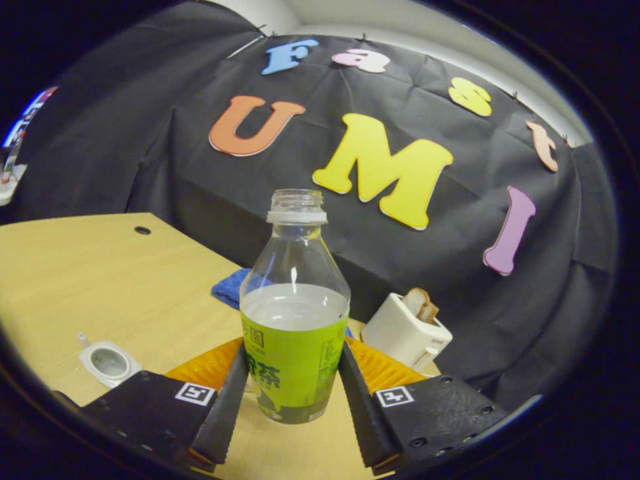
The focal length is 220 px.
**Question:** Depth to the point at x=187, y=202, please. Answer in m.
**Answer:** ~0.687 m

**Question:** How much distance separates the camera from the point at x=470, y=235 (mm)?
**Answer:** ~517 mm

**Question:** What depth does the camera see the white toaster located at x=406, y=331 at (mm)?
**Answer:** ~367 mm

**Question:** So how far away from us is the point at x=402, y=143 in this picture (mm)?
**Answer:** ~569 mm

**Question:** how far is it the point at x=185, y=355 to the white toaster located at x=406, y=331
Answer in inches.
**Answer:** ~15.5 in

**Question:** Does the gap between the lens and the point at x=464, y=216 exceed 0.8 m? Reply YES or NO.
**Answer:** NO

